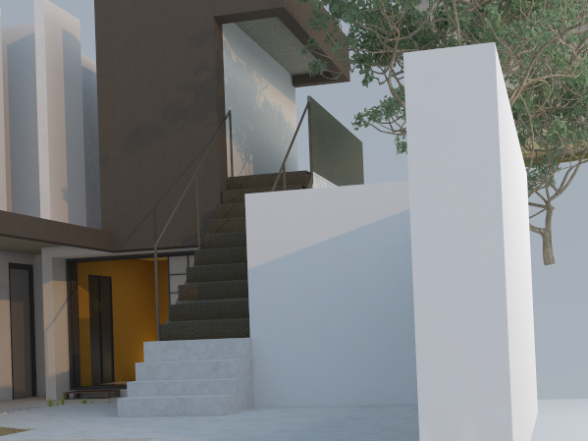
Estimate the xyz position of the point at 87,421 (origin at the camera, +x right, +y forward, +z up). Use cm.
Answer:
(-196, 822, -191)

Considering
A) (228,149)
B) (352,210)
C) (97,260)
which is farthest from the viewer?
(97,260)

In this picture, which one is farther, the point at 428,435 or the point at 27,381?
the point at 27,381

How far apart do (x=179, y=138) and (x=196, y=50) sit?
47.2 inches

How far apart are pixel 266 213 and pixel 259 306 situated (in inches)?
38.5

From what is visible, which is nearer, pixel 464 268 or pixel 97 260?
pixel 464 268

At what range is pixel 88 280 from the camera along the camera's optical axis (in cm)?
1356

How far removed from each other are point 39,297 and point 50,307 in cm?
110

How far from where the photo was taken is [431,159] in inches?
181

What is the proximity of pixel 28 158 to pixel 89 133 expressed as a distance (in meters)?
1.92

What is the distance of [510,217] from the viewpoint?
523cm

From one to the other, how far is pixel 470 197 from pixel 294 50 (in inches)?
387

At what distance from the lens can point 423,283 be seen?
4546 millimetres

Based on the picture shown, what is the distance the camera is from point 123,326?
1444 cm

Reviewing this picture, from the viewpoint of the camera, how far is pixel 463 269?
4492mm

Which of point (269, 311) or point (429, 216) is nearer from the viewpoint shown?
point (429, 216)

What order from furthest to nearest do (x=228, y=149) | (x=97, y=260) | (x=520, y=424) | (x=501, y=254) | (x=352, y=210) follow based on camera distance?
1. (x=97, y=260)
2. (x=228, y=149)
3. (x=352, y=210)
4. (x=520, y=424)
5. (x=501, y=254)

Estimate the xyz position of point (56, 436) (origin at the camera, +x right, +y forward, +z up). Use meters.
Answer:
(-1.94, 7.07, -1.76)

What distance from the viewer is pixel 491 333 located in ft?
14.5

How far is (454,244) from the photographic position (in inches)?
178

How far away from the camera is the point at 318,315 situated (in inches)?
349

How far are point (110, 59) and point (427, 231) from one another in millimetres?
8717

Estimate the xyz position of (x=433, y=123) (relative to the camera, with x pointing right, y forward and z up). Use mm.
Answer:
(740, 4628, 513)
